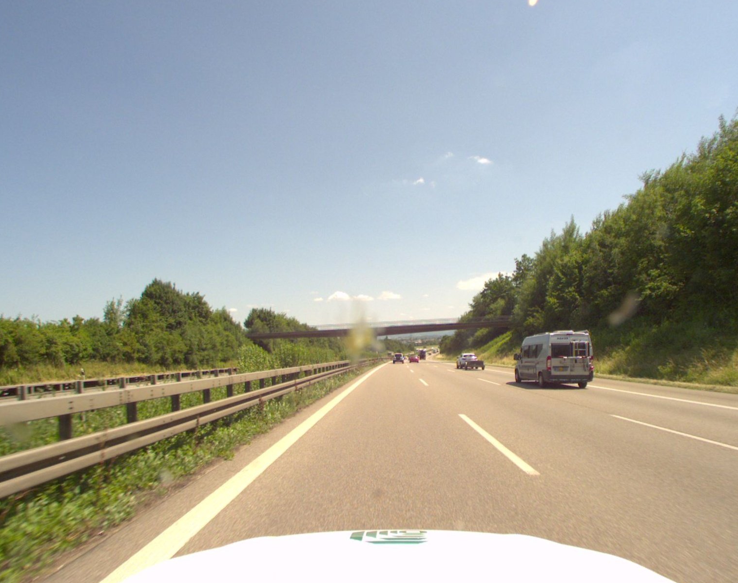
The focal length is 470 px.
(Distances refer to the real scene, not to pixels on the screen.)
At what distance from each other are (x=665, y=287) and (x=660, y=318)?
2608 mm

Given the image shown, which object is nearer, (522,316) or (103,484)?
(103,484)

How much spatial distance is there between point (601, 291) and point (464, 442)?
148 ft

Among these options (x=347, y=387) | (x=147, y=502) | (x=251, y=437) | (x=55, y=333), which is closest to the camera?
(x=147, y=502)

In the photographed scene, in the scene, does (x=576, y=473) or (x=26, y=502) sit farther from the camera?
(x=576, y=473)

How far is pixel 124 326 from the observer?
49360 mm

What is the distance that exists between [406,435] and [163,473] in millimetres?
4407

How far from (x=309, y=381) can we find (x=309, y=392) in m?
1.28

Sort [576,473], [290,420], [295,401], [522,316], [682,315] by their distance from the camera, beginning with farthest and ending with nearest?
[522,316]
[682,315]
[295,401]
[290,420]
[576,473]

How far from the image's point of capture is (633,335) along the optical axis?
35.6 meters

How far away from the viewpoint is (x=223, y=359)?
74.2m

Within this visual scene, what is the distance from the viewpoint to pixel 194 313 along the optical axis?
66.8 metres

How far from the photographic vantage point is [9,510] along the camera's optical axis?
3.93 m

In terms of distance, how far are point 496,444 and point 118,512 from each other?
5.53 m

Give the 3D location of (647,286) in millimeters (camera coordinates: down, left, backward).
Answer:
(-237, -22158, -37312)

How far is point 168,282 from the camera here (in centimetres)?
6111

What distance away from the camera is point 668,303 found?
35803 millimetres

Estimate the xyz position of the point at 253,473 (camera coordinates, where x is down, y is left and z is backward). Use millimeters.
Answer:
(2288, 1461, -5800)

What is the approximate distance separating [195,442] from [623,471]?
6318mm

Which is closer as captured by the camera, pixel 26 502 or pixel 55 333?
pixel 26 502

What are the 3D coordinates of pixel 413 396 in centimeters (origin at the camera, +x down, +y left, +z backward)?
(368, -157, -1628)

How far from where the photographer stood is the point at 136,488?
510 centimetres

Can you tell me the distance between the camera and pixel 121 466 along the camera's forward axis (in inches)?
221
